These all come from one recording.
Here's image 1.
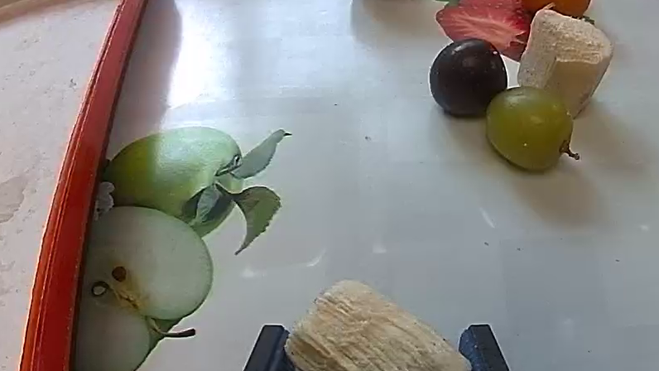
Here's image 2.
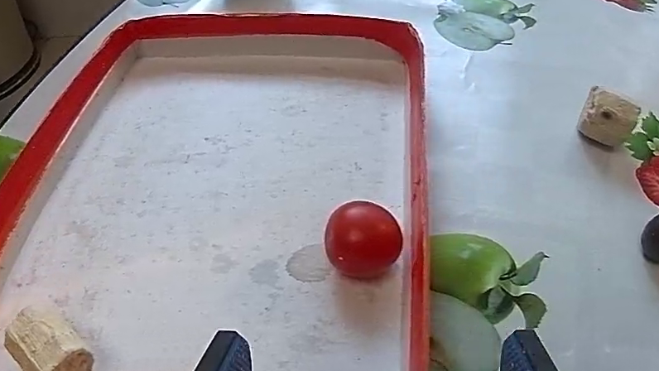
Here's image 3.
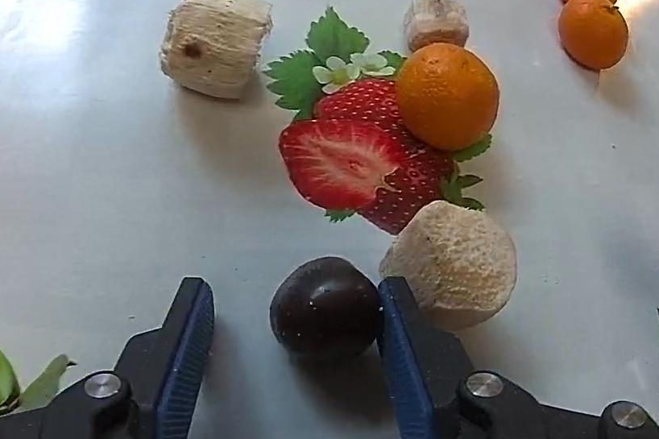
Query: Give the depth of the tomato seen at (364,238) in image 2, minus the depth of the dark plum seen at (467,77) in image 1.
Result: 4.6 centimetres.
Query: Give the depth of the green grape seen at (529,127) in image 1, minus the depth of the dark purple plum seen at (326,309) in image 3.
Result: 4.0 centimetres.
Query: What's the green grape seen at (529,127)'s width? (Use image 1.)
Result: 2.8 centimetres.
